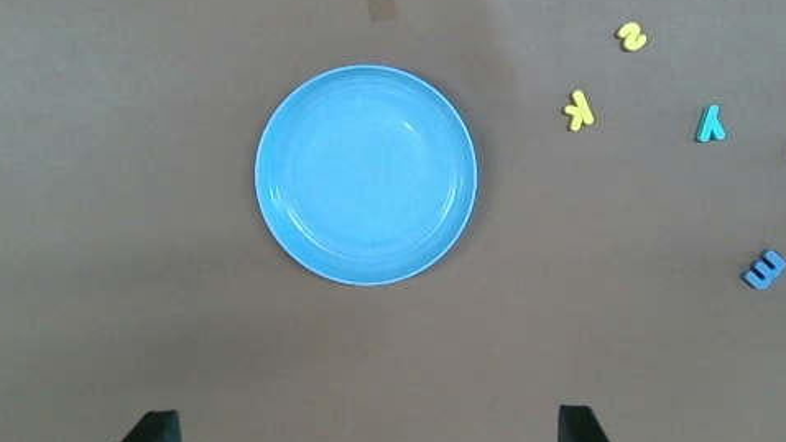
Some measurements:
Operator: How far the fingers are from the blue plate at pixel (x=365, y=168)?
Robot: My estimate: 17.0 in.
